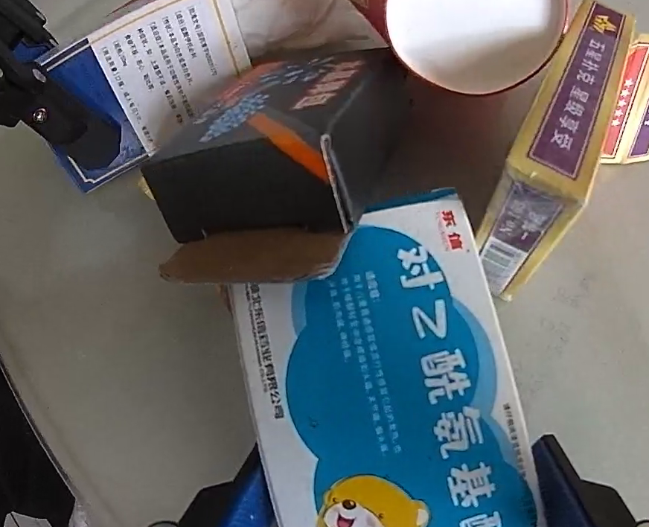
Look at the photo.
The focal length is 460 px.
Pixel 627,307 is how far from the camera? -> About 127 millimeters.
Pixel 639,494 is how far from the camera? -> About 100 millimeters.
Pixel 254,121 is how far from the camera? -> About 105 millimeters.
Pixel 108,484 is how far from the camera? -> About 130 millimeters.
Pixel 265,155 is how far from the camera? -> About 97 millimeters.
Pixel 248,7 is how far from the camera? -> About 166 millimeters.
